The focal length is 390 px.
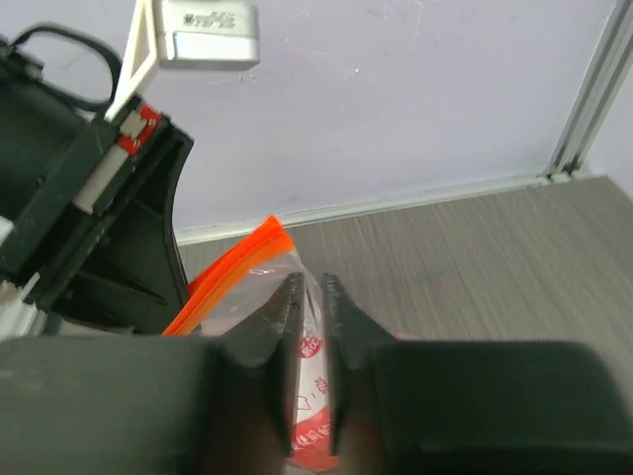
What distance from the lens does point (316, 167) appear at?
0.536 m

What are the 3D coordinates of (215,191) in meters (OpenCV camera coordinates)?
(-0.145, -0.064, 0.545)

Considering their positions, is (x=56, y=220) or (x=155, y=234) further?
(x=155, y=234)

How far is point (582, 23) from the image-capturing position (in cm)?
43.5

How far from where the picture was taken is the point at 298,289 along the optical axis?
0.423 ft

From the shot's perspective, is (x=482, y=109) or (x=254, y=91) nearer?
(x=254, y=91)

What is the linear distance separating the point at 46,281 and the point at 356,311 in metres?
0.140

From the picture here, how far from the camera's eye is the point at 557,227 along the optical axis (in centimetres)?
45.9

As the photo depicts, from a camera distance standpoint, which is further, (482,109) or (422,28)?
(482,109)

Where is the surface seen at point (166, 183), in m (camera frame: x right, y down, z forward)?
(-0.069, -0.025, 0.177)

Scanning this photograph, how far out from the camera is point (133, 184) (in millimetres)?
168

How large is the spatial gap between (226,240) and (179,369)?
48.5cm

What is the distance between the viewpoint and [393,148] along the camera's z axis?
20.80 inches

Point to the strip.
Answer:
(232,267)

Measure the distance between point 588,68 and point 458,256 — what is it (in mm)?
289

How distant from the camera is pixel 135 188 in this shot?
0.169m

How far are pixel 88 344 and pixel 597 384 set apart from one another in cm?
4.5

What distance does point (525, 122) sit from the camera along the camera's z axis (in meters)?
0.522
